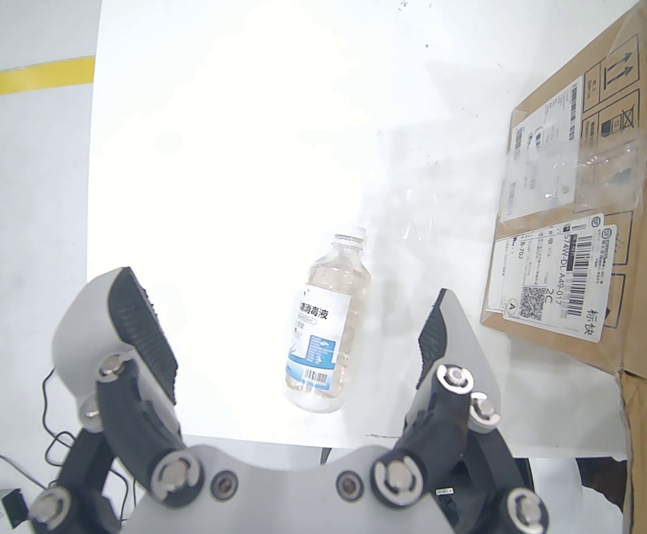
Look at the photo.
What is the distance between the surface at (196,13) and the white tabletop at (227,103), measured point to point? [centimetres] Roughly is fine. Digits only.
12
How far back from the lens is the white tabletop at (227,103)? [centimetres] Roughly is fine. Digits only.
34
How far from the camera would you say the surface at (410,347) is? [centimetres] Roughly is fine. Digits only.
34
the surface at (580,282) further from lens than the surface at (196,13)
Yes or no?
no
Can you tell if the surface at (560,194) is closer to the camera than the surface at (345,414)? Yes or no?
yes
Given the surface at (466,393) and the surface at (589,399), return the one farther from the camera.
surface at (589,399)
